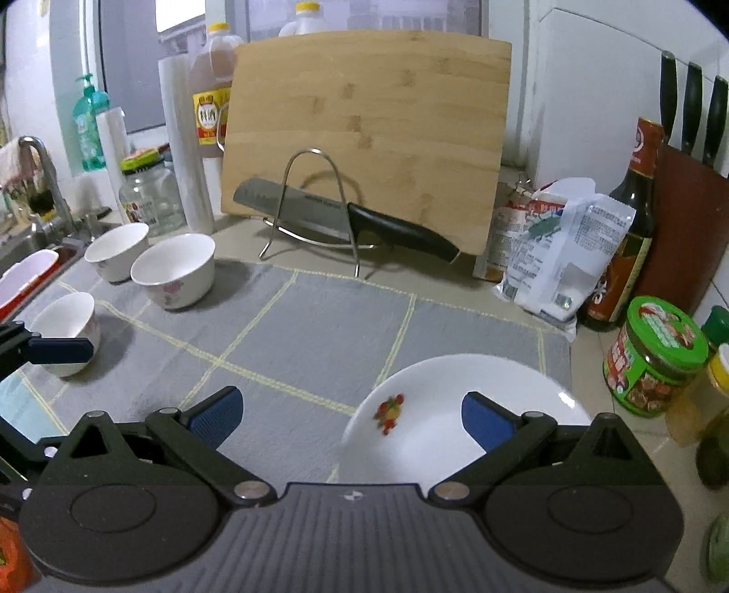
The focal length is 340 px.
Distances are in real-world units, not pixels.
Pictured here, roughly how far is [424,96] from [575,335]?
311 mm

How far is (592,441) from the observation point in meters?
0.064

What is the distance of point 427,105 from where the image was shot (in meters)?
0.310

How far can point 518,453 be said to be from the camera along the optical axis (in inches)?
2.57

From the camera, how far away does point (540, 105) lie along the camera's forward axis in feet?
1.055

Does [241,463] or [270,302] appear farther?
[270,302]

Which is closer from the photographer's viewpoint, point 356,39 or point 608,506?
point 608,506

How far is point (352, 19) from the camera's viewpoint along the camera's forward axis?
398 mm

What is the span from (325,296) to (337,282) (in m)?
0.028

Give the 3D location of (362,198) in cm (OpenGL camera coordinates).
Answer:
(0.7, 12.7, -37.1)

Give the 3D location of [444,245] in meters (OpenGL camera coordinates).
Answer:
(0.092, 0.067, -0.338)

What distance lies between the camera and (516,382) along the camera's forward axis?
23.3 centimetres

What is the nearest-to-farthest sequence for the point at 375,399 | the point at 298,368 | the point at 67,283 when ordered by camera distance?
1. the point at 375,399
2. the point at 298,368
3. the point at 67,283

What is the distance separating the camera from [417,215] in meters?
0.357

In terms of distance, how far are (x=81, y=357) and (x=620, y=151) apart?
1.920ft

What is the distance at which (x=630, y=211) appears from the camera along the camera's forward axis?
9.20 inches

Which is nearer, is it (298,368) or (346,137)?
(298,368)

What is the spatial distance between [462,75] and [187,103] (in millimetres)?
369

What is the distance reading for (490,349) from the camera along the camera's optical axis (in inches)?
12.19

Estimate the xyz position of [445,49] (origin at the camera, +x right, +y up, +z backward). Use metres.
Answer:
(0.097, 0.285, -0.278)

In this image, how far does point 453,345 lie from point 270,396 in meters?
0.175

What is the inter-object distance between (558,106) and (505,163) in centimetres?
15.3

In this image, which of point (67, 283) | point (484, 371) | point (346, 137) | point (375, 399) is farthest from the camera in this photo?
point (67, 283)
